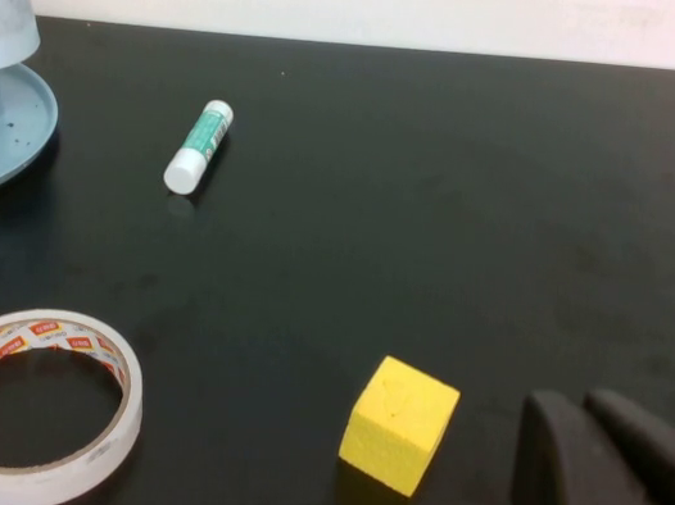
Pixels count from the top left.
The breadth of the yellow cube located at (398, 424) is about four centimetres.
